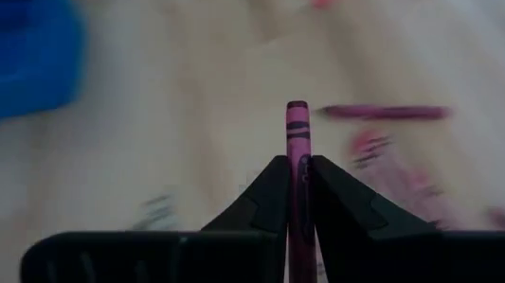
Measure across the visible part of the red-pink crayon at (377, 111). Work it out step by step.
Physical size ≈ 9.4 cm
Edges: (321, 111), (450, 113)
Size in the image = sqrt((450 - 321)^2 + (113 - 111)^2) = 129 px
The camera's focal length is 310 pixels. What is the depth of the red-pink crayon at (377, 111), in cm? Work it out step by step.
Distance from the camera = focal length * physical size / size in the image = 310 * 9.4 / 129 = 22.6 cm
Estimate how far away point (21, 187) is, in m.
0.224
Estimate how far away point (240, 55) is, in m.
0.261
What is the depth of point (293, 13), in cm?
27.8
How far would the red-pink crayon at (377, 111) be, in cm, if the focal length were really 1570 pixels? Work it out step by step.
Distance from the camera = focal length * physical size / size in the image = 1570 * 9.4 / 129 = 114.4 cm
